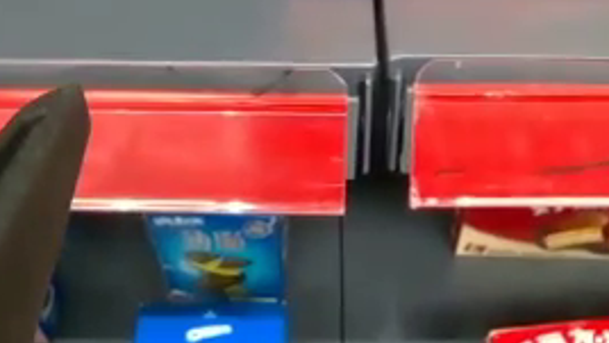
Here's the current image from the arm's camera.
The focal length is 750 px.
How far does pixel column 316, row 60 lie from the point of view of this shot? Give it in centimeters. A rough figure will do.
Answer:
23 centimeters
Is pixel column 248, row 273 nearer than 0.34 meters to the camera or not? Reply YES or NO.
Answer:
NO
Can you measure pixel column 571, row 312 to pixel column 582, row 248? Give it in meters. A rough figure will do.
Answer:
0.06 meters
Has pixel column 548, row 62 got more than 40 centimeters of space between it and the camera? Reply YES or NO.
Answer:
NO
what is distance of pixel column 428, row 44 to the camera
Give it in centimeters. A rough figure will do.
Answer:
23 centimeters
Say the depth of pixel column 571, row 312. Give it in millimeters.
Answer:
608 millimeters
